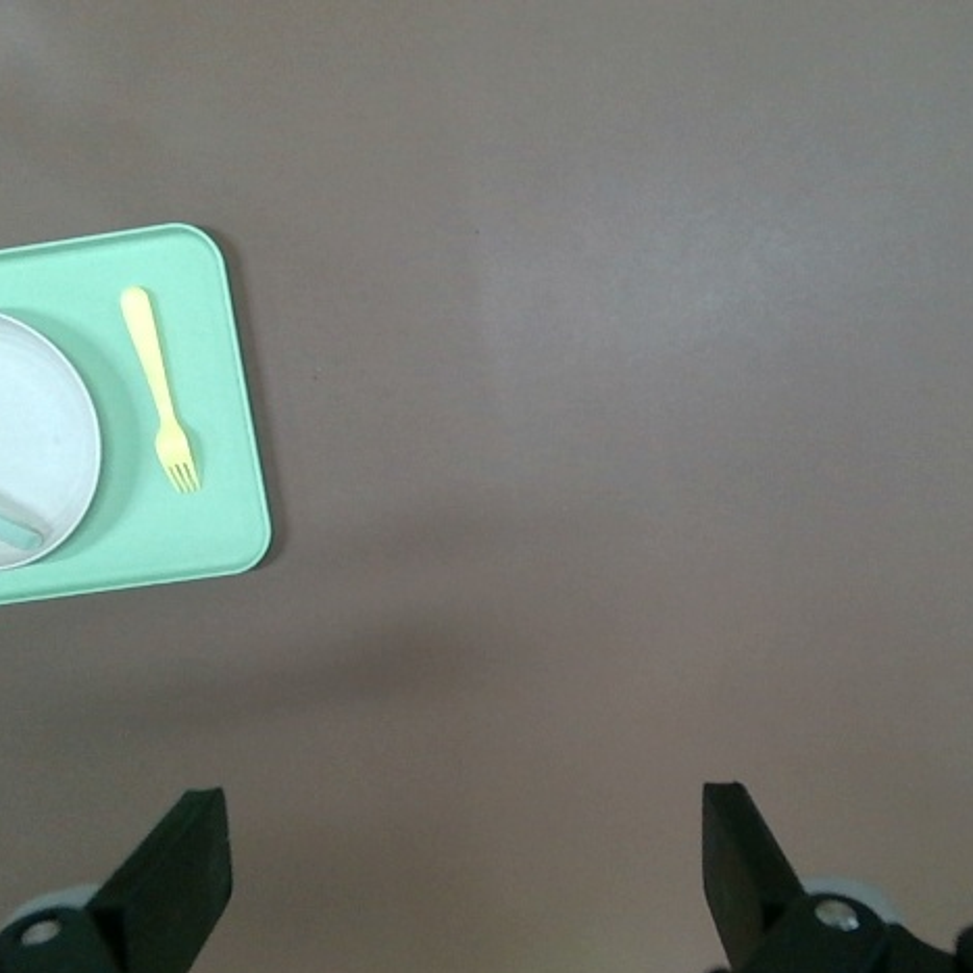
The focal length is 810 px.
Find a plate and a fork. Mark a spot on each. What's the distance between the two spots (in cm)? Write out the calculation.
Plate: pixel (5, 407), depth: about 61.7 cm
Fork: pixel (157, 390), depth: about 61.2 cm
Offset across the image: about 12.1 cm
Depth offset = 61.7 - 61.2 = 0.5 cm
Straight-line distance = sqrt(offset across the image^2 + depth offset^2) = sqrt(12.1^2 + 0.5^2) = 12.1 cm
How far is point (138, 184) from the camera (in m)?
0.595
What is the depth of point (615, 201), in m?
0.588
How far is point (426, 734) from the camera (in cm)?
65.1
